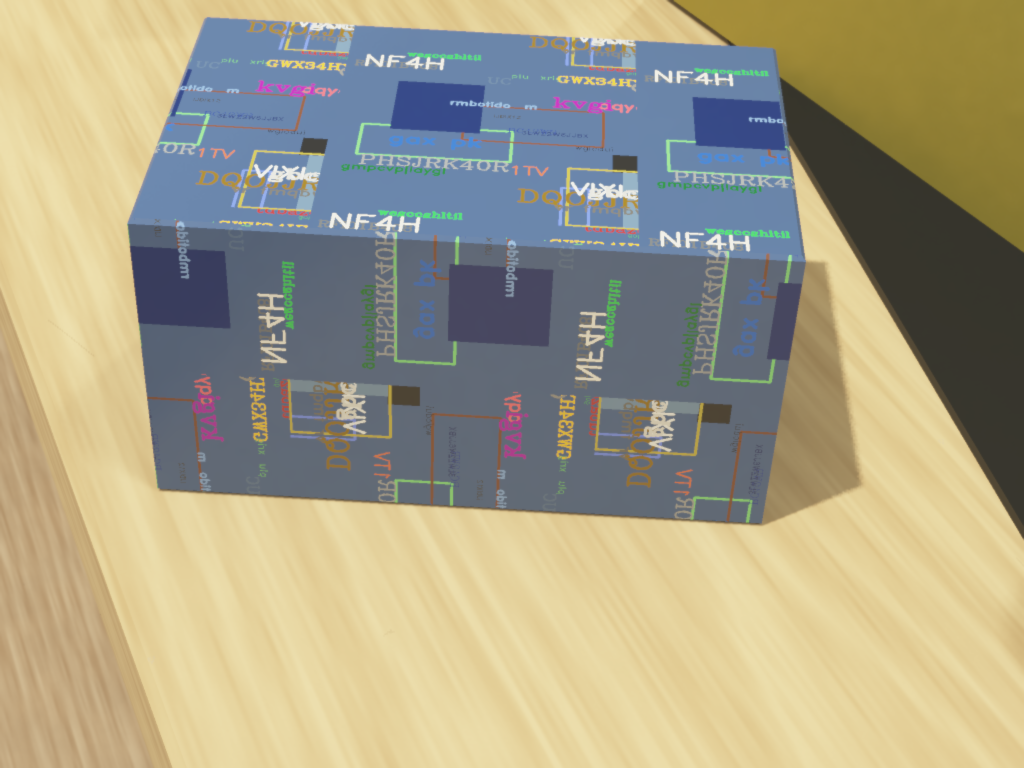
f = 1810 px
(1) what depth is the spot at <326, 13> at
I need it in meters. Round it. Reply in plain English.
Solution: About 0.53 metres from the camera.
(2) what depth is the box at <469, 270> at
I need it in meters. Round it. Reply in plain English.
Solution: About 0.33 metres from the camera.
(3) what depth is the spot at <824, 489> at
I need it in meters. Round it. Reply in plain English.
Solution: About 0.37 metres from the camera.
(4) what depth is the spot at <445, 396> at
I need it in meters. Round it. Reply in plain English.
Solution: About 0.35 metres from the camera.
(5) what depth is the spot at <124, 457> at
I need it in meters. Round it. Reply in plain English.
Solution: About 0.37 metres from the camera.
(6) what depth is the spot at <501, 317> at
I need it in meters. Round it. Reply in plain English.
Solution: About 0.33 metres from the camera.
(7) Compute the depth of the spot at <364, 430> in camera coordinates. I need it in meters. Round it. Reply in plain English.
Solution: That's 0.35 metres.
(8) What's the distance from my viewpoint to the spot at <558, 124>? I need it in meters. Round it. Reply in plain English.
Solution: The camera is 0.35 metres from the spot at <558, 124>.
